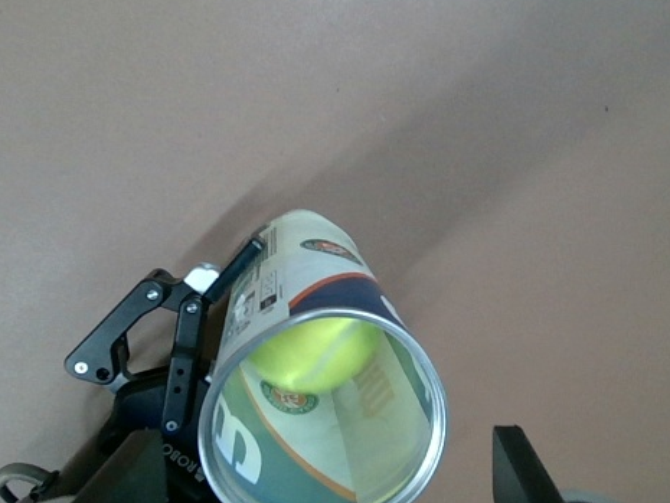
<question>Which of pixel x=105, y=120 and the ball at x=314, y=355 is at the front, depth-wise? Answer in JSON.</question>
<answer>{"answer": "ball at x=314, y=355"}</answer>
<question>Using depth, how far is the ball at x=314, y=355 from pixel x=647, y=244 (centimeters)? Answer in JSON.</question>
<answer>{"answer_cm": 29.5}</answer>
<question>In this image, is pixel x=59, y=264 over 20 centimetres away from the camera? Answer in JSON.</question>
<answer>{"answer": true}</answer>
<question>From the camera, how far is pixel x=163, y=214 (centimeters)? Answer in JSON.</question>
<answer>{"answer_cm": 35.5}</answer>
<question>Quick one: depth of pixel x=65, y=335 (centimeters)? Answer in JSON.</question>
<answer>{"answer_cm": 36.5}</answer>
<question>In three-dimensional space, how far apart are pixel x=59, y=264 and pixel x=18, y=123 (centimeters)? Answer in JSON.</question>
<answer>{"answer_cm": 8.7}</answer>
<question>Could you estimate how far pixel x=18, y=123 is from the camera (centimeters)? Answer in JSON.</question>
<answer>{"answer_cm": 33.3}</answer>
<question>Guess how far pixel x=437, y=71 is from the lens. In centimeters, please. Answer in JSON.</question>
<answer>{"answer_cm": 35.3}</answer>
